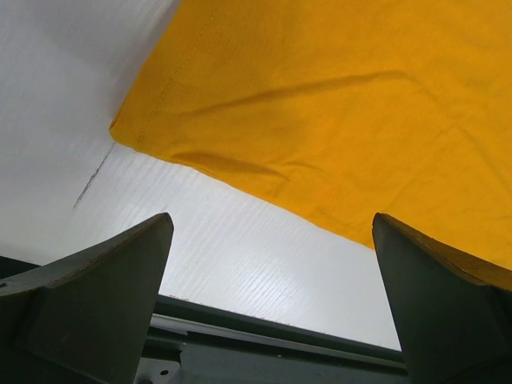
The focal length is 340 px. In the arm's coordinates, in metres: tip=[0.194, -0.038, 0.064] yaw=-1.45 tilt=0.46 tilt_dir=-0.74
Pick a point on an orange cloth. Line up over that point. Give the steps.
Orange cloth: at (346, 92)
Going straight down, the gripper lands at: (236, 159)
Gap right in the picture: about 0.067 m
Gap up in the picture: about 0.030 m
Picture right, in the arm's axes = (cos(yaw), sin(yaw)) = (cos(-1.45), sin(-1.45)) = (0.121, -0.993)
Picture up, in the arm's axes = (-sin(yaw), cos(yaw)) = (0.993, 0.121)
Move = gap right * picture right + gap up * picture up = 0.067 * (0.121, -0.993) + 0.030 * (0.993, 0.121) = (0.038, -0.063) m
Goal = tip + move = (0.194, -0.038) + (0.038, -0.063) = (0.232, -0.101) m
Length of the move = sqrt(0.038^2 + (-0.063)^2) = 0.074 m
Lined up already (within 0.02 m)? 0.074 >= 0.02, so no
